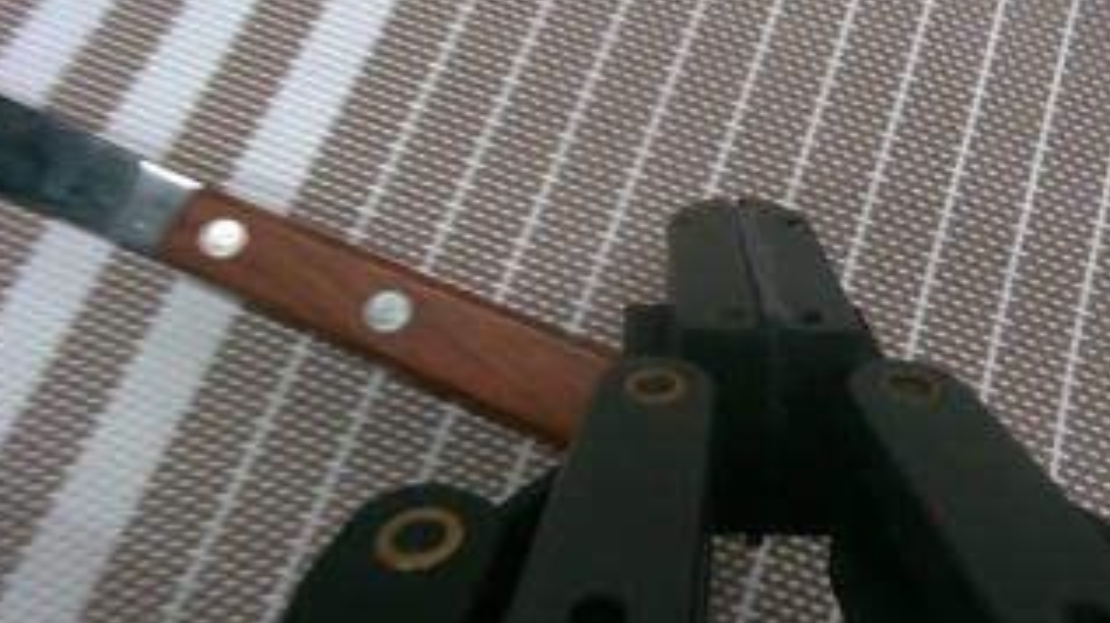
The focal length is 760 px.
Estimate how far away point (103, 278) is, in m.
0.119
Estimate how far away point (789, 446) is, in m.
0.078
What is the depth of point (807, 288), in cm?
8.3
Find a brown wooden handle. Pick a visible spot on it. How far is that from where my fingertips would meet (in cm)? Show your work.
Where the fingertips would meet: pixel (720, 260), depth ≈ 11.2 cm
Brown wooden handle: pixel (498, 362), depth ≈ 10.8 cm
Forward = object depth − fingertip depth = 10.8 − 11.2 = -0.4 cm
Right of the fingertips ≈ -3.2 cm
Down from the fingertips ≈ 1.4 cm
Straight-line distance = √(forward² + right² + down²) = √((-0.4)² + (-3.2)² + 1.4²) = 3.5 cm
